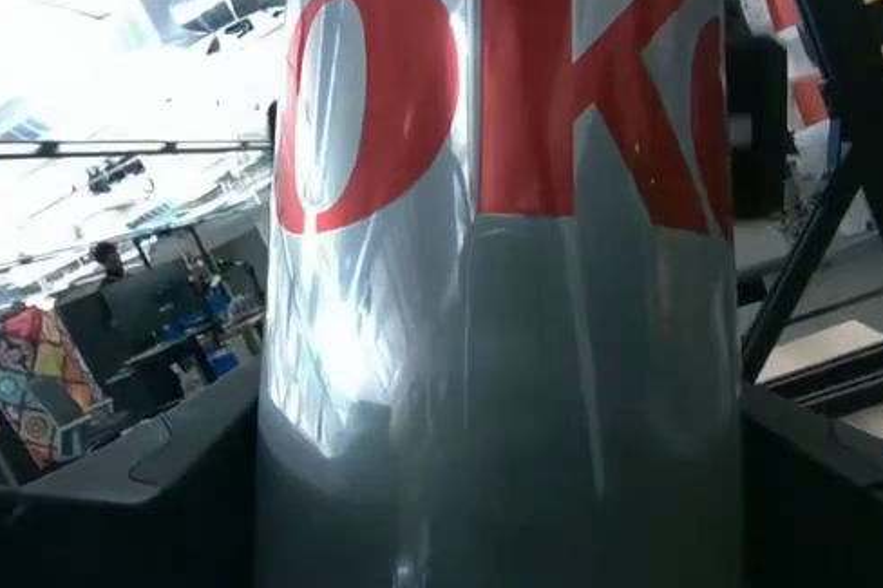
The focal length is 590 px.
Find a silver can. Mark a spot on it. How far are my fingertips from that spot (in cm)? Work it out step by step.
Where the fingertips would meet: pixel (477, 370), depth ≈ 11.0 cm
Silver can: pixel (500, 422), depth ≈ 6.4 cm
Ahead = object depth - fingertip depth = 6.4 - 11.0 = -4.6 cm
Right of the fingertips ≈ -0.2 cm
Down from the fingertips ≈ -0.2 cm
Total distance = sqrt(ahead^2 + right^2 + down^2) = sqrt((-4.6)^2 + (-0.2)^2 + (-0.2)^2) = 4.6 cm
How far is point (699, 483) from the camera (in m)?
0.07
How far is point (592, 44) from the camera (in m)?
0.07
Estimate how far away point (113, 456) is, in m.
0.06
